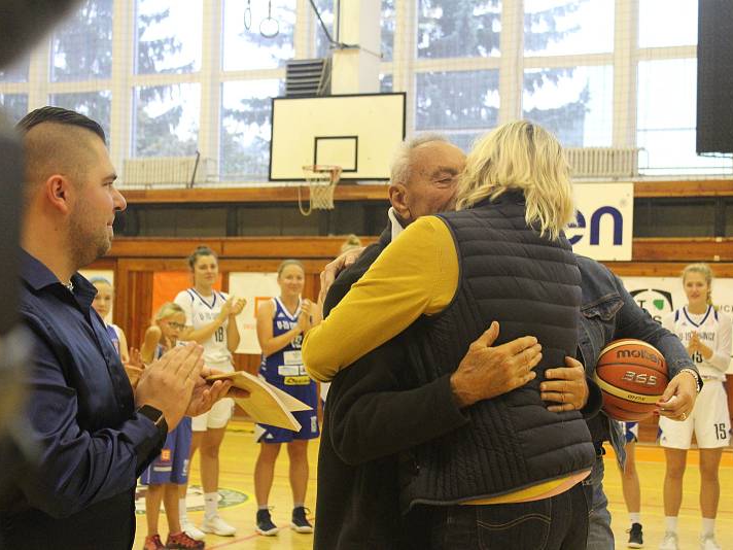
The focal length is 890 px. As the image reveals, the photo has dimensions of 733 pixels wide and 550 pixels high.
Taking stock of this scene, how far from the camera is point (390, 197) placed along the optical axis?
9.34 feet

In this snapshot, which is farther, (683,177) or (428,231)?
(683,177)

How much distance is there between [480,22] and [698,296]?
7.92 meters

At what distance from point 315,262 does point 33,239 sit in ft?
36.4

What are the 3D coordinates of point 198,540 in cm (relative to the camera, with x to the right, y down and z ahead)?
(-117, 184, 618)

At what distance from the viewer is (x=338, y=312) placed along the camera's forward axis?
218 centimetres

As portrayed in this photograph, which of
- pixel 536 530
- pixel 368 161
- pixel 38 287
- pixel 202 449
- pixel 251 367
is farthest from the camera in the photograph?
pixel 251 367

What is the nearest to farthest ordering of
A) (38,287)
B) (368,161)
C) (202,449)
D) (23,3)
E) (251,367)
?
1. (23,3)
2. (38,287)
3. (202,449)
4. (368,161)
5. (251,367)

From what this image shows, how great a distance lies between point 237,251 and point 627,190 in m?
5.70

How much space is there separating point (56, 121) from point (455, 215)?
0.94 metres

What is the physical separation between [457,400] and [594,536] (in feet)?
3.25

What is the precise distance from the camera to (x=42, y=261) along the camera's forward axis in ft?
5.76

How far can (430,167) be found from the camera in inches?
110

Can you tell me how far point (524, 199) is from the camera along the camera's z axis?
2.25m

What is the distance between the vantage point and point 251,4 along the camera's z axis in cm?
1470

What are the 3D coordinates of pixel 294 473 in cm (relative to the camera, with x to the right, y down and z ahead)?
(-55, 153, 687)

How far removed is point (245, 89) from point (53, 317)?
13647mm

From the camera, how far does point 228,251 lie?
1331cm

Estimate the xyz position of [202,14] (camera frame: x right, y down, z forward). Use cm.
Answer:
(-276, -437, 1498)

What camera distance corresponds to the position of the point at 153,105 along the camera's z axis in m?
15.3

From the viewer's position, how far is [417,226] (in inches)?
84.4

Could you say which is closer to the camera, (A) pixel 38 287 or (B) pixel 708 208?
(A) pixel 38 287

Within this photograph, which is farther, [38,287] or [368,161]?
[368,161]
